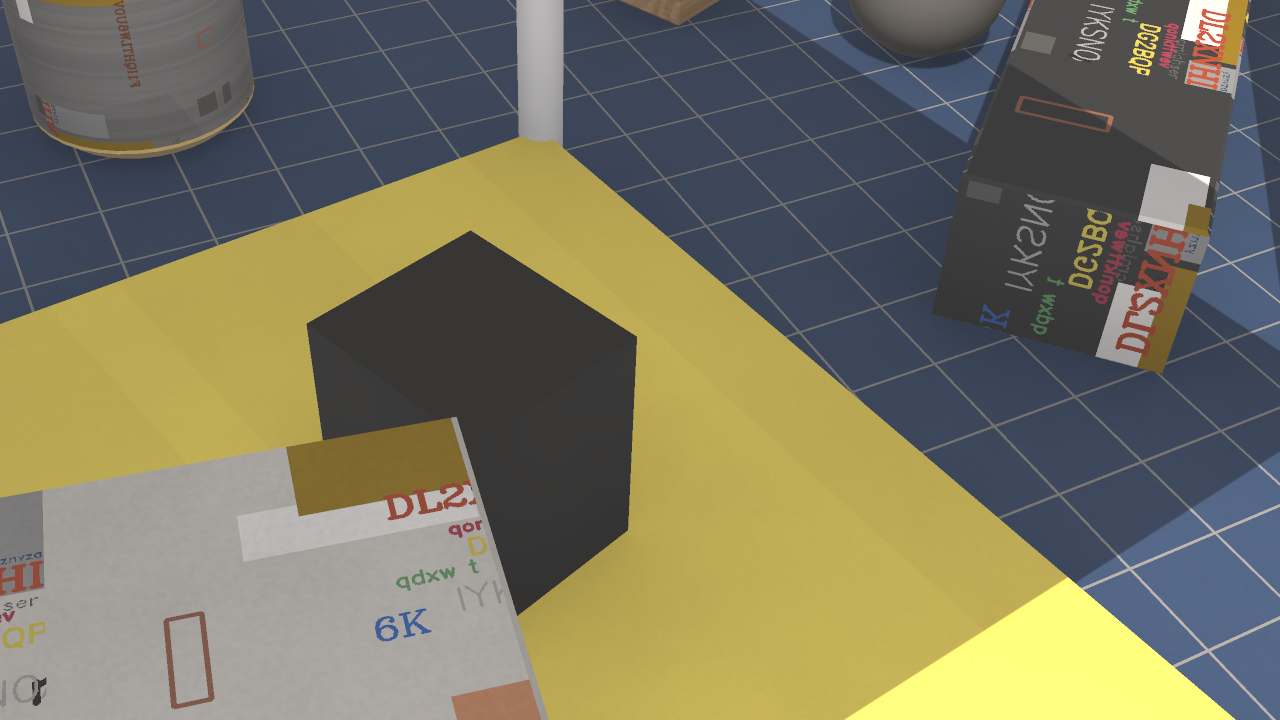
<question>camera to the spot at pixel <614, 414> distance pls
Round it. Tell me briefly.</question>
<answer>The camera is 24 cm from the spot at pixel <614, 414>.</answer>
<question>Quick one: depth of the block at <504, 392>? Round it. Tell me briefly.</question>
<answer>Close to 23 cm.</answer>
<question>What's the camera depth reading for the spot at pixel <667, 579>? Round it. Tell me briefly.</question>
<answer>Depth: 26 cm.</answer>
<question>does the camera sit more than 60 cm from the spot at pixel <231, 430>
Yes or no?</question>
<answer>no</answer>
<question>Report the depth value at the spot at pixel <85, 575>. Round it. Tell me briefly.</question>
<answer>16 cm or so.</answer>
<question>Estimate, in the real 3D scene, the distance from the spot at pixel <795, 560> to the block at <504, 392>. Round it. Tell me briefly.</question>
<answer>roughly 7 cm</answer>
